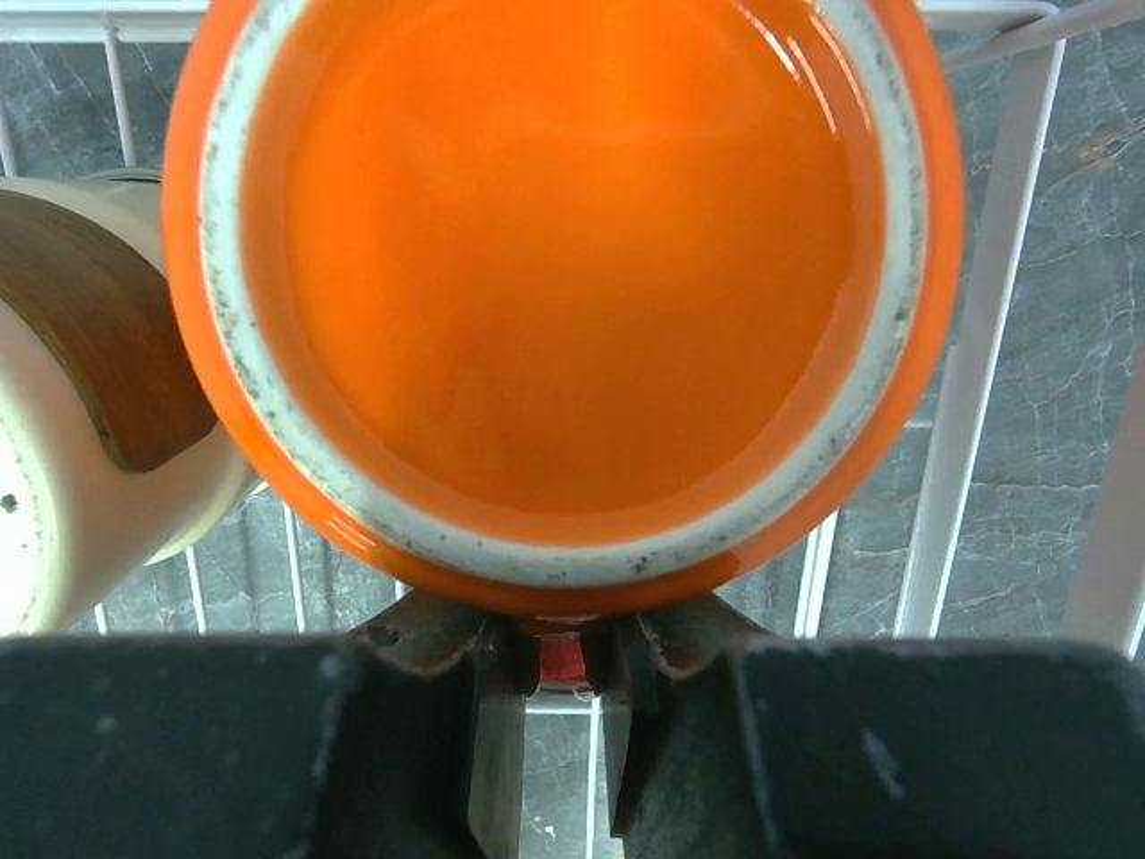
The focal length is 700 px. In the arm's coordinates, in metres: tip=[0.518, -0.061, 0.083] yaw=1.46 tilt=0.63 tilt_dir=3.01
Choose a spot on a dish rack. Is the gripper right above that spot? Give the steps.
Dish rack: pixel (1020, 31)
Going straight down, the gripper lands at: (563, 510)
Offset right in the picture ≈ 0.087 m
Offset up in the picture ≈ 0.094 m
Picture right, in the arm's axes = (cos(yaw), sin(yaw)) = (cos(1.46), sin(1.46)) = (0.111, 0.994)
Picture up, in the arm's axes = (-sin(yaw), cos(yaw)) = (-0.994, 0.111)
Move = offset right × picture right + offset up × picture up = 0.087 × (0.111, 0.994) + 0.094 × (-0.994, 0.111) = (-0.084, 0.097) m
New position = tip + move = (0.518, -0.061) + (-0.084, 0.097) = (0.434, 0.036) m
Length of the move = √((-0.084)² + 0.097²) = 0.128 m
Lined up (within 0.02 m)? 0.128 ≥ 0.02, so no
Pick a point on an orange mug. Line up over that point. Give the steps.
Orange mug: pixel (566, 294)
Going straight down, the gripper lands at: (563, 510)
Offset right in the picture ≈ 0.000 m
Offset up in the picture ≈ 0.049 m
Picture right, in the arm's axes = (cos(yaw), sin(yaw)) = (cos(1.46), sin(1.46)) = (0.111, 0.994)
Picture up, in the arm's axes = (-sin(yaw), cos(yaw)) = (-0.994, 0.111)
Move = offset right × picture right + offset up × picture up = 0.000 × (0.111, 0.994) + 0.049 × (-0.994, 0.111) = (-0.049, 0.005) m
New position = tip + move = (0.518, -0.061) + (-0.049, 0.005) = (0.469, -0.056) m
Length of the move = √((-0.049)² + 0.005²) = 0.049 m
Already lined up (within 0.02 m)? 0.049 ≥ 0.02, so no
